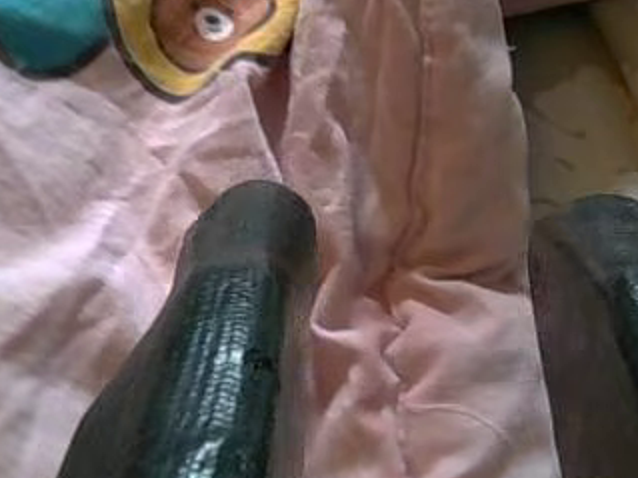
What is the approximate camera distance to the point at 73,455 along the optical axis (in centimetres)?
6.5

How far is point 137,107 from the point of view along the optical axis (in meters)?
0.239

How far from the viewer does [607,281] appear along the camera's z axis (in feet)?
0.247

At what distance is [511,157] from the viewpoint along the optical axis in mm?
245

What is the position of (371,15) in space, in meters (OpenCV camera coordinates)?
(0.015, -0.067, 0.236)

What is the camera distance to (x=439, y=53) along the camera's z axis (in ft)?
0.761

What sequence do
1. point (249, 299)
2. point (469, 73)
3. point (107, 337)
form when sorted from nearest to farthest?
point (249, 299) → point (107, 337) → point (469, 73)

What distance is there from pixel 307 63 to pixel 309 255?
6.22 inches

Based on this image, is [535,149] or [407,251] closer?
[407,251]

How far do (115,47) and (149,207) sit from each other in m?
0.054

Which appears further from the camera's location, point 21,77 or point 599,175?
point 599,175

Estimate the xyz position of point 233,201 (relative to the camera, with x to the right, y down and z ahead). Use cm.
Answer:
(-1.0, -0.5, 9.8)

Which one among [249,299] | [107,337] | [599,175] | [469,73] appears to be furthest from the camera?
[599,175]

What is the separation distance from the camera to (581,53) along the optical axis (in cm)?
30.6

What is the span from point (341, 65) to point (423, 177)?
0.137 feet

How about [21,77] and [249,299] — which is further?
[21,77]

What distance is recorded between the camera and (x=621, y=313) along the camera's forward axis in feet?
0.231

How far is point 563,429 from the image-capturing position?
0.301 feet

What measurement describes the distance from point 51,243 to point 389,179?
9.6 centimetres

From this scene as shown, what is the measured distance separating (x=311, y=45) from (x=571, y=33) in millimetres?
124

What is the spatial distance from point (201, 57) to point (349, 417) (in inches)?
4.70

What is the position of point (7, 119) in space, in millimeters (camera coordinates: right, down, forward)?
(-85, -33, 221)

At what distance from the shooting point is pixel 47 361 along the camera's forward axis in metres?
0.193
